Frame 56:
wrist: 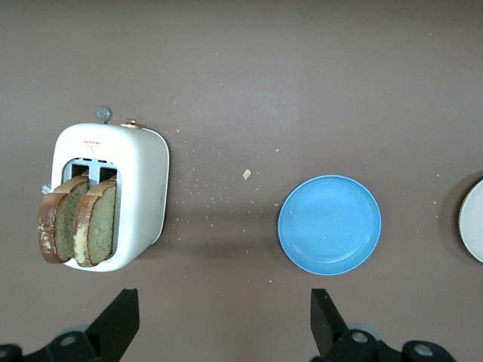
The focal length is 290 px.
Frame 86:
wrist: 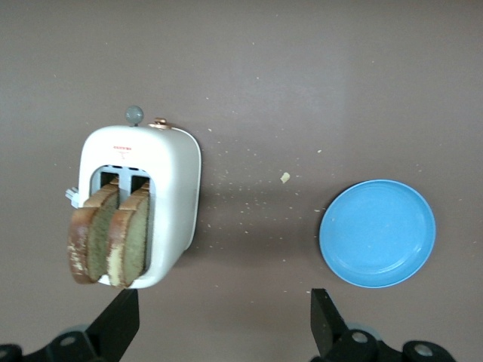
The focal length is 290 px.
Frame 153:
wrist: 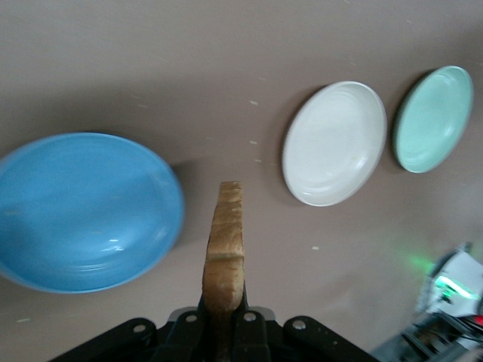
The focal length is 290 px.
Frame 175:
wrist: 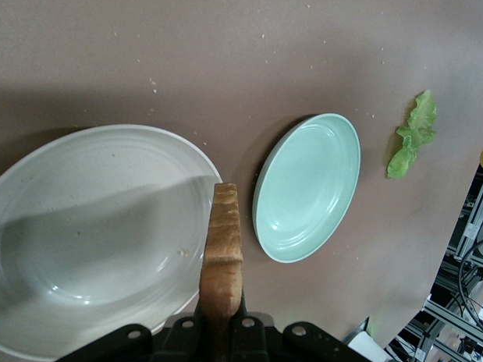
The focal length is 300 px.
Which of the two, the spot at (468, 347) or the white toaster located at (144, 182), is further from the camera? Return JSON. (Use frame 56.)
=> {"answer": "spot at (468, 347)"}
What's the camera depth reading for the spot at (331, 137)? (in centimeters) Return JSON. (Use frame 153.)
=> {"answer_cm": 46.8}
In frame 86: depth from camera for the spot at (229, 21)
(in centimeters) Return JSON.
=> {"answer_cm": 48.5}
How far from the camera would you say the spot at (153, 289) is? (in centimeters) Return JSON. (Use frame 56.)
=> {"answer_cm": 60.7}
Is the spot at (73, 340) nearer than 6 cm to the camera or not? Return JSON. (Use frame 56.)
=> {"answer": false}
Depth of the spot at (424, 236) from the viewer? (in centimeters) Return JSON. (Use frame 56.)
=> {"answer_cm": 58.2}
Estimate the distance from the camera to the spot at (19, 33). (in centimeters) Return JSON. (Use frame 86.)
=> {"answer_cm": 50.6}
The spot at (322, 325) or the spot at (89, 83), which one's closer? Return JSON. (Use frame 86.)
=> {"answer": "spot at (322, 325)"}
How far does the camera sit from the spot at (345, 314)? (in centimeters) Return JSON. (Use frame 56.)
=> {"answer_cm": 60.5}
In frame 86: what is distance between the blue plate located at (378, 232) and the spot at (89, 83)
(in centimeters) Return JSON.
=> {"answer_cm": 57.8}
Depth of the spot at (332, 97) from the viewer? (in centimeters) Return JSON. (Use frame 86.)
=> {"answer_cm": 49.6}
